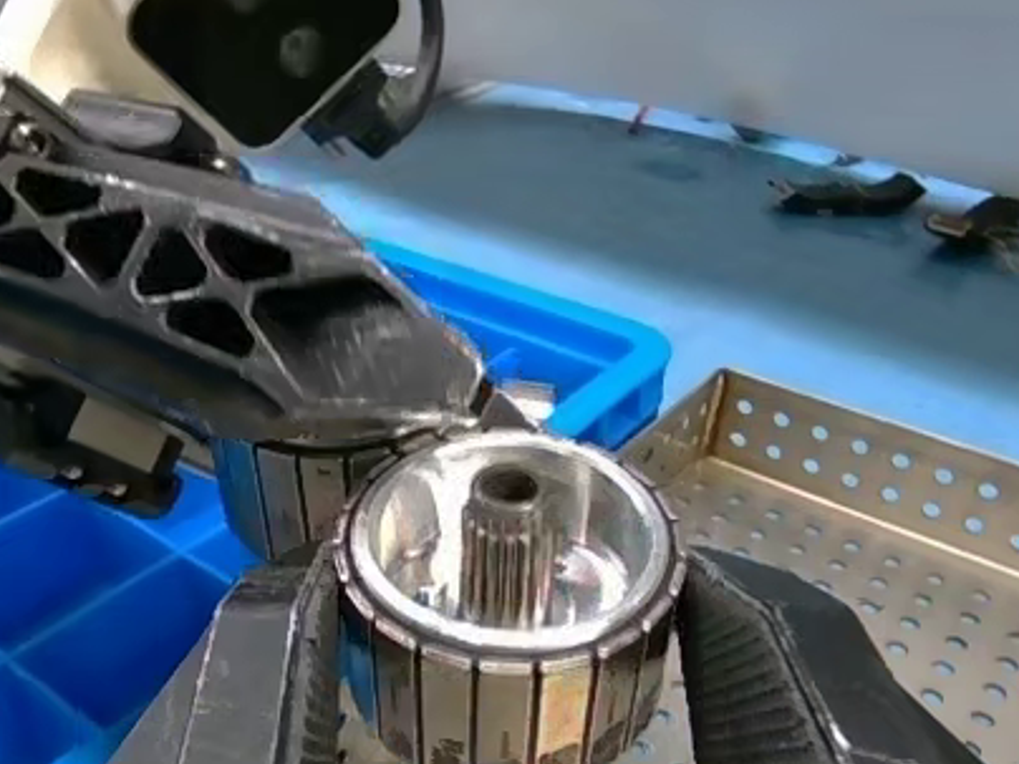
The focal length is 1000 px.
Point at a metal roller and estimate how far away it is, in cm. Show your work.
Position in the image: (510, 561)
Opposite edges: (344, 610), (672, 610)
Apparent span = 672 - 344 = 328 px
Real span ~ 2.9 cm
Depth = focal length * real span / apparent span = 1000 * 2.9 / 328 = 8.8 cm
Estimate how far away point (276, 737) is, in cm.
6.5
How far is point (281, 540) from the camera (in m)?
0.131
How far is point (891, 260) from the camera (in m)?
0.575
